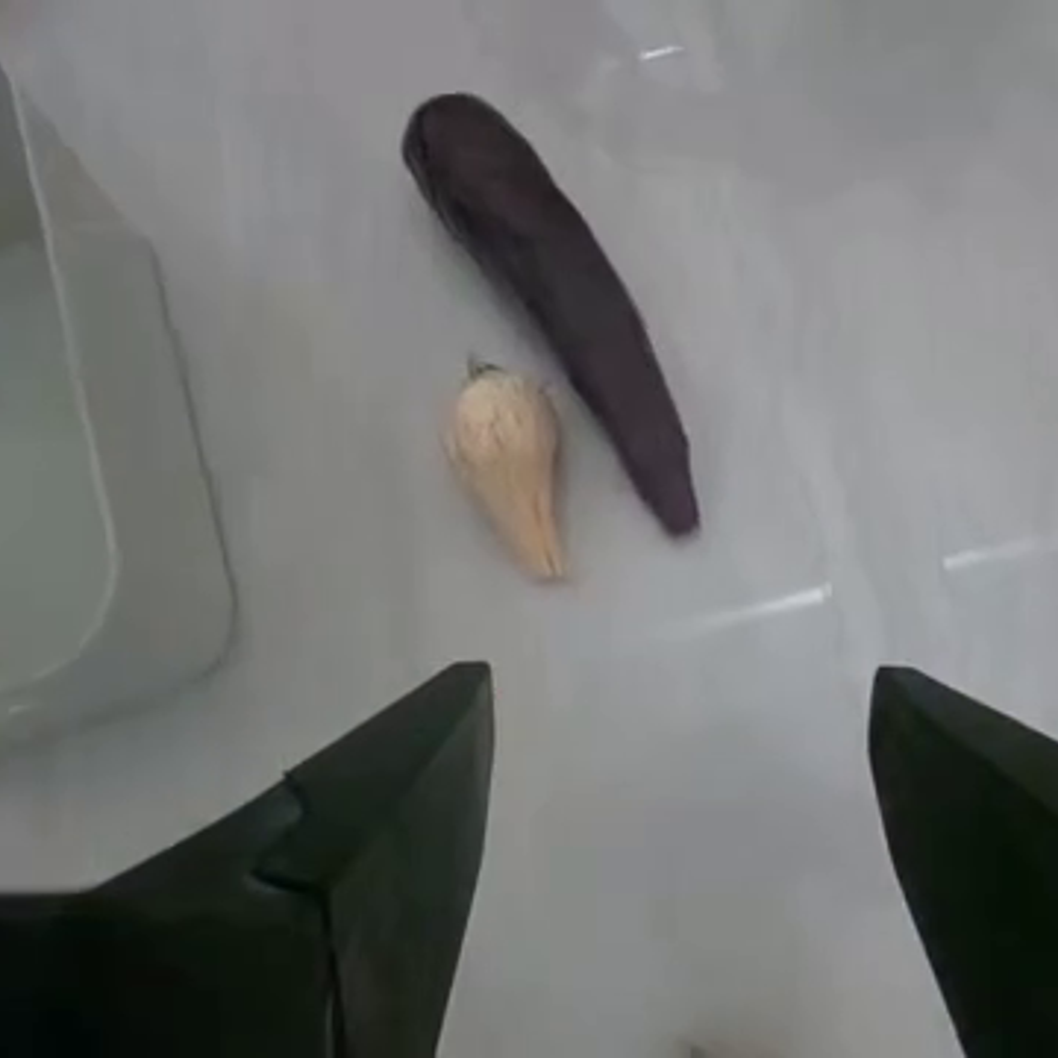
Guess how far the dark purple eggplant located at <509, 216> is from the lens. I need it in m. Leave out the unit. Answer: 0.296
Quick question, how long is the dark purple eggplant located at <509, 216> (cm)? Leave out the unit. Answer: 14.4
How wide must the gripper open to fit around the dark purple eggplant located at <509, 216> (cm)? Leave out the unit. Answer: 2.8
